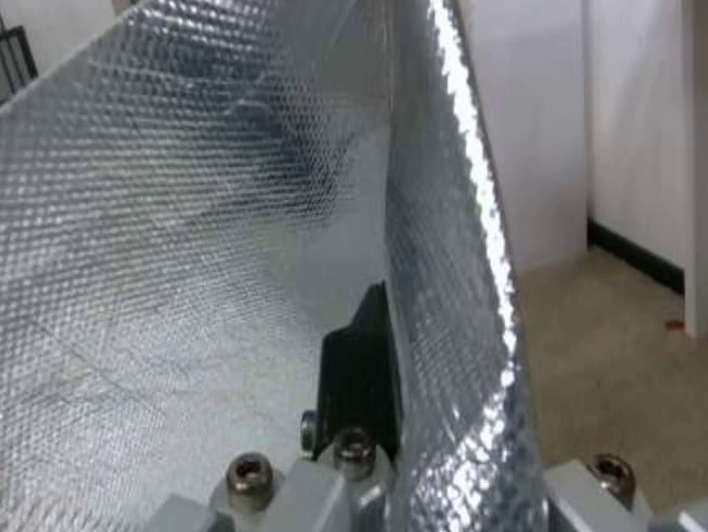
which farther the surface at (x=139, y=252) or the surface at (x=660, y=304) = surface at (x=660, y=304)
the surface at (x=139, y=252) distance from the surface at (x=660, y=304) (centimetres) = 130.2
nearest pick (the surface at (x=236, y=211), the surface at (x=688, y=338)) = surface at (x=236, y=211)
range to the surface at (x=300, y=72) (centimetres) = 15.3
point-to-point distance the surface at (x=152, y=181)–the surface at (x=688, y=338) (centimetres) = 120.2
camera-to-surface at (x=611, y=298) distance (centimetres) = 127.2
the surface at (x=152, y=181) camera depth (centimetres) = 15.0
